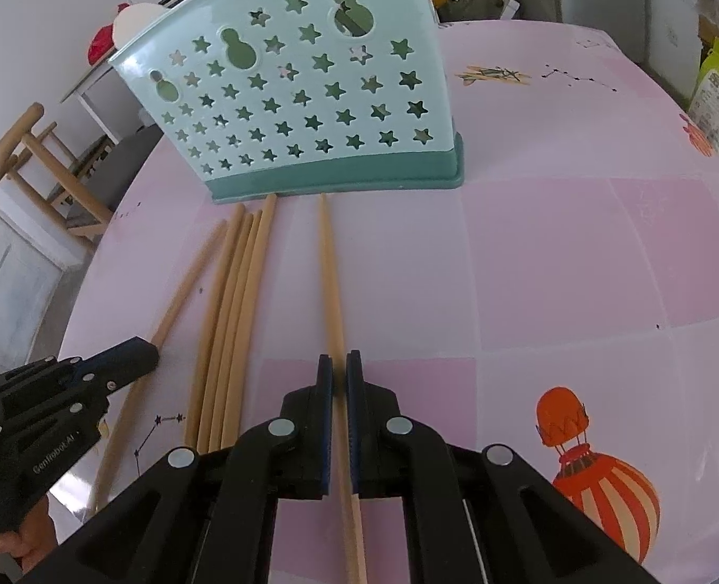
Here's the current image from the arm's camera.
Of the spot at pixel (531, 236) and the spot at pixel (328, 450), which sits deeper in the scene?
the spot at pixel (531, 236)
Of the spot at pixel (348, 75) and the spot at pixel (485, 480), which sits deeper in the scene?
the spot at pixel (348, 75)
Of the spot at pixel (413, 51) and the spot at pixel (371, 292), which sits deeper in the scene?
the spot at pixel (371, 292)
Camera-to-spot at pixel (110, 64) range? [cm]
11.6 cm
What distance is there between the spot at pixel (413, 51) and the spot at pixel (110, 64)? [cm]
17.9 cm
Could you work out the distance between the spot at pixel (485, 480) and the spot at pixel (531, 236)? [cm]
11.9 cm
